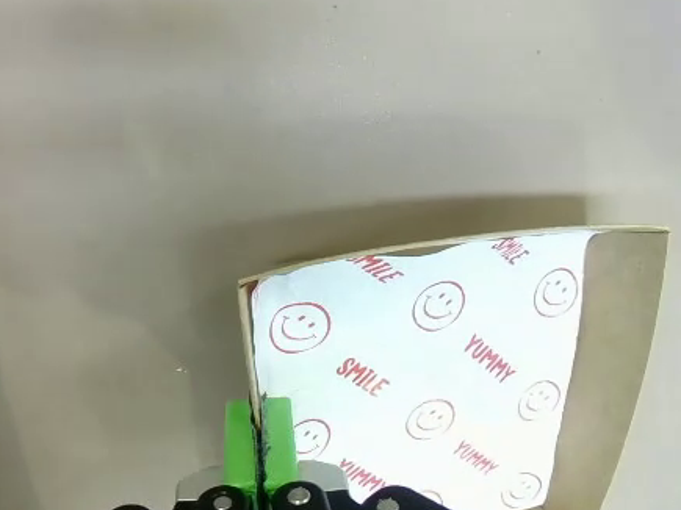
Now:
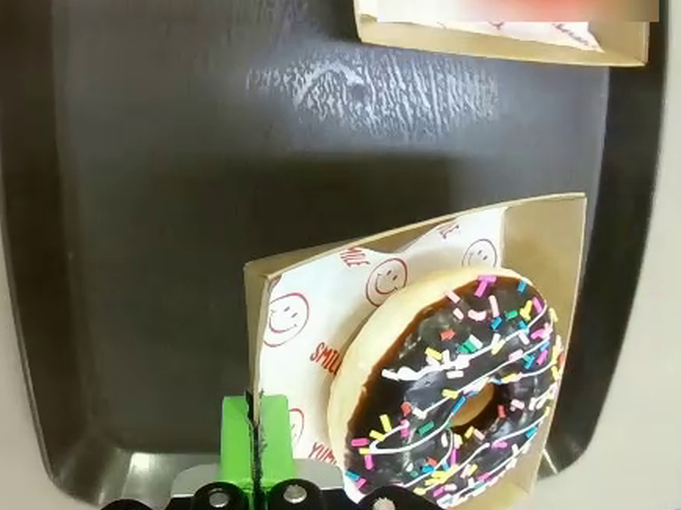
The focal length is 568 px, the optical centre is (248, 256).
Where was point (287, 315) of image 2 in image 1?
moved
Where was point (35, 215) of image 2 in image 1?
out of view
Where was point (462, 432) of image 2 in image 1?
out of view
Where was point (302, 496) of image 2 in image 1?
on the gripper
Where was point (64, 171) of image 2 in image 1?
out of view
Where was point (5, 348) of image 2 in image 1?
out of view
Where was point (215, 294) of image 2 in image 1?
out of view
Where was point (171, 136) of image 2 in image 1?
out of view
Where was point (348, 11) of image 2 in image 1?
out of view
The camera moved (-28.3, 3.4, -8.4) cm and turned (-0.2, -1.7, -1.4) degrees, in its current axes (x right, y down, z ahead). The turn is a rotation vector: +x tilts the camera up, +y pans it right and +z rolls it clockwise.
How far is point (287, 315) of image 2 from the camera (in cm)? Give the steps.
Same point in image 1: it moved, so can't triangulate
Depth by eye ≈ 15.8 cm
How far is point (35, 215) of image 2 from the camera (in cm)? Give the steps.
Same point in image 1: out of view, so can't triangulate
Depth by eye ≈ 23.0 cm
